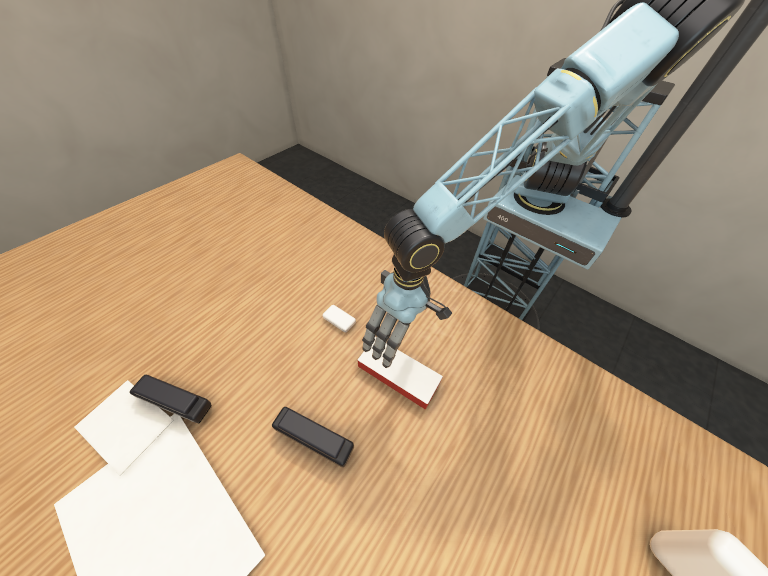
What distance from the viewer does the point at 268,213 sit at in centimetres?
131.0

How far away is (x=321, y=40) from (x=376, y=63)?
0.539 metres

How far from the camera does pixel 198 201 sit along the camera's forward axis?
1.347 m

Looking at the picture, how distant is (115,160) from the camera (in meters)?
2.148

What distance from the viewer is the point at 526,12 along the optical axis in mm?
1454

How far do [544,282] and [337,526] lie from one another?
3.704 ft

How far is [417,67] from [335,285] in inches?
65.57

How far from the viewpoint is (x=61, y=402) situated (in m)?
0.806

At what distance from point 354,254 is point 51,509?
99.1 centimetres

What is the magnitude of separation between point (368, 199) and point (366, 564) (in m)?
2.427

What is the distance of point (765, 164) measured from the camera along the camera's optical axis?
1.253 m

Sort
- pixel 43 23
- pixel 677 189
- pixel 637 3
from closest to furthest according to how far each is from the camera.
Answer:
1. pixel 637 3
2. pixel 677 189
3. pixel 43 23

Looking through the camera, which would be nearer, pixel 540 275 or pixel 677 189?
pixel 540 275

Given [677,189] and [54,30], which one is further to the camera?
[54,30]

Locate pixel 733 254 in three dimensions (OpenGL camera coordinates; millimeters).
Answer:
(1669, 160, -1484)

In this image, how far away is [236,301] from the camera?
102.2 centimetres

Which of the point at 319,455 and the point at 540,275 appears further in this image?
the point at 540,275

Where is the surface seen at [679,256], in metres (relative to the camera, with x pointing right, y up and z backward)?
(1.551, 0.165, -1.631)

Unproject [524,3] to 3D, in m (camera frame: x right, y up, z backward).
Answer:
(0.651, 1.318, -1.440)

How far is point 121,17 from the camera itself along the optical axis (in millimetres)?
1825

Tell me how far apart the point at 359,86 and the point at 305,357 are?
7.249ft

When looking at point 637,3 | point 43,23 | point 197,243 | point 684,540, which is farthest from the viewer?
point 43,23

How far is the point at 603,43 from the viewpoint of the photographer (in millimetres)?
404
